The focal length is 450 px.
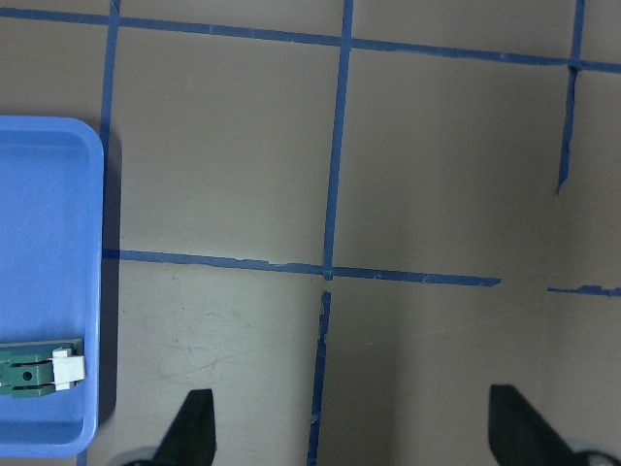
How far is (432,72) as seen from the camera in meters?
0.473

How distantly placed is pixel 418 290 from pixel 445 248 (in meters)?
0.054

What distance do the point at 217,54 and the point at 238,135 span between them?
0.279 ft

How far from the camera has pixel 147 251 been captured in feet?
1.538

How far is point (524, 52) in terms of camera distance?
1.561 ft

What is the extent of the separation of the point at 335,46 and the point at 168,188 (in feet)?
0.750

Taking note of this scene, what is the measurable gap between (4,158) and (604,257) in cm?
63.9

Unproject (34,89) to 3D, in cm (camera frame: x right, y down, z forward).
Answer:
(-28.6, -14.9, 46.0)

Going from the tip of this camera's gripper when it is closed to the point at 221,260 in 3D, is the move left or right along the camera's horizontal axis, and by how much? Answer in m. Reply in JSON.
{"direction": "left", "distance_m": 0.108}

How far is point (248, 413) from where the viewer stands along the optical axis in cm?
47.7

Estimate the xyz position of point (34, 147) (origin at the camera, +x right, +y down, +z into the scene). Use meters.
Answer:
(-0.285, -0.090, 0.459)

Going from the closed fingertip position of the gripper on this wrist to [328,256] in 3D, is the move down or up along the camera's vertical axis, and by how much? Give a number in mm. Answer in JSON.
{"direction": "up", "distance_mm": 34}

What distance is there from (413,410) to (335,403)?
85 millimetres

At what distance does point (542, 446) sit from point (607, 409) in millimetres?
484

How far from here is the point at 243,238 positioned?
47.2 centimetres

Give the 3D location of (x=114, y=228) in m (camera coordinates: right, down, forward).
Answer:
(-0.206, -0.006, 0.467)

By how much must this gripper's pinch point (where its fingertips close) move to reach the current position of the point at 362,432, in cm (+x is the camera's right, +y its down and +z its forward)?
(4.0, 15.4, 32.1)

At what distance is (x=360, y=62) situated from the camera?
1.543 feet

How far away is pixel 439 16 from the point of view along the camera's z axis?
472 mm

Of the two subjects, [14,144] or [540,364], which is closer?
[14,144]

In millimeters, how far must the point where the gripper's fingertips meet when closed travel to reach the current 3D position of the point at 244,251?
326

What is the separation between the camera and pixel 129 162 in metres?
0.465

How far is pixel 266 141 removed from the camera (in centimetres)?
47.0
